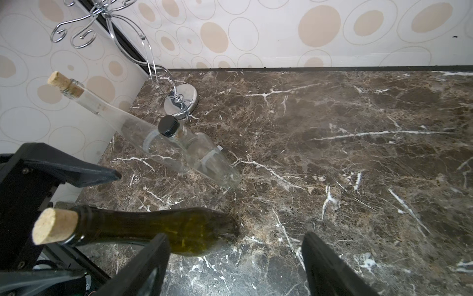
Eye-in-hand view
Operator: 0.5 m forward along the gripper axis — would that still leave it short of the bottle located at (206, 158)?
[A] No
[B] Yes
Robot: A
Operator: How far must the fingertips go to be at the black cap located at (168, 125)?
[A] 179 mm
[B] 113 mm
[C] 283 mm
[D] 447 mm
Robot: A
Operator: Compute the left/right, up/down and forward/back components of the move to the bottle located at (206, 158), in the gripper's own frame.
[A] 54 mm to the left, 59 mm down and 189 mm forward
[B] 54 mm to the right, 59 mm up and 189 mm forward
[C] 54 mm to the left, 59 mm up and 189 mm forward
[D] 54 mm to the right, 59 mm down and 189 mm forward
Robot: A
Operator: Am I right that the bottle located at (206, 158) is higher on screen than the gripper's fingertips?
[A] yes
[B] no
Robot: A
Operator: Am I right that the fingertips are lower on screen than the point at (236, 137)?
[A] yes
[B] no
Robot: A
